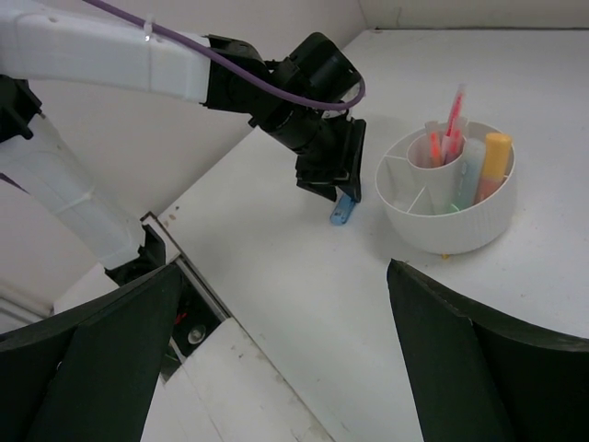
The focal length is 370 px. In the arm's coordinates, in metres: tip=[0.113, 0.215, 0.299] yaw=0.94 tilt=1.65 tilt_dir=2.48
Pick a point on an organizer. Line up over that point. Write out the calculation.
Organizer: pixel (458, 232)
Where the gripper would land: (425, 440)
Offset right in the picture ≈ 0.091 m
Offset up in the picture ≈ 0.168 m
Picture right, in the arm's axes = (cos(yaw), sin(yaw)) = (cos(0.94), sin(0.94)) = (0.590, 0.808)
Picture up, in the arm's axes = (-sin(yaw), cos(yaw)) = (-0.808, 0.590)
Move = offset right × picture right + offset up × picture up = 0.091 × (0.590, 0.808) + 0.168 × (-0.808, 0.590) = (-0.082, 0.173) m
Target = tip + move = (0.113, 0.215) + (-0.082, 0.173) = (0.031, 0.388) m
Length of the move = √((-0.082)² + 0.173²) = 0.191 m
Already lined up (within 0.02 m)? 0.191 ≥ 0.02, so no
